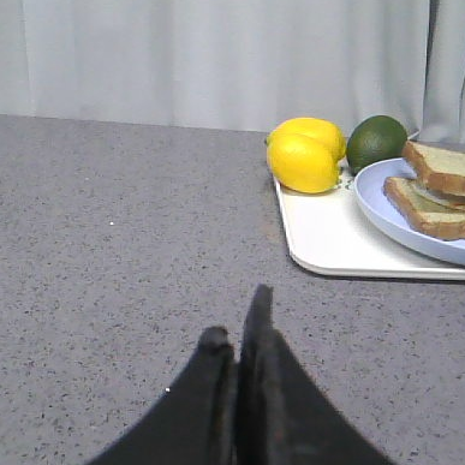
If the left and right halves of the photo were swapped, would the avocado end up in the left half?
yes
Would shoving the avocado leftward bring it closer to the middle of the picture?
yes
